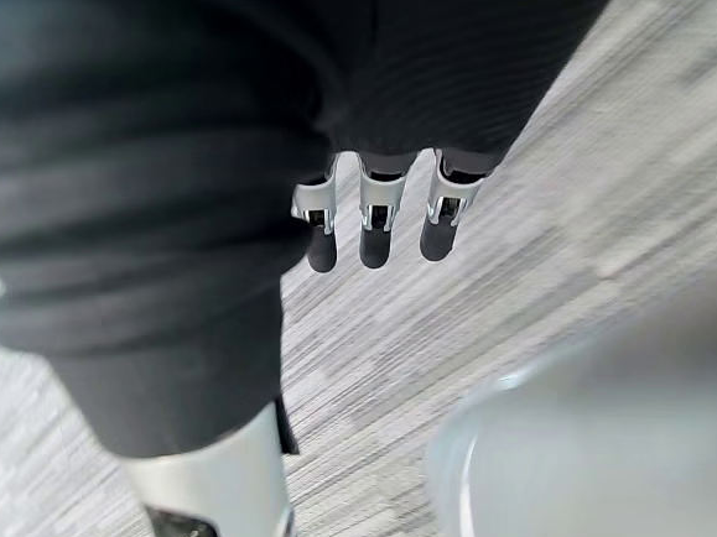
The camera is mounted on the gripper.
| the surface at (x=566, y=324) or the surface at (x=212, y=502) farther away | surface at (x=566, y=324) |
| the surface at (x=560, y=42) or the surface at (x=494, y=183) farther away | surface at (x=494, y=183) |
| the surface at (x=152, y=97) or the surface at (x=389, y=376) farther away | surface at (x=389, y=376) |
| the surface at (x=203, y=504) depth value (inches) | 2.2 |
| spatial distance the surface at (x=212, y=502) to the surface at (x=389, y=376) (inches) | 25.8 |
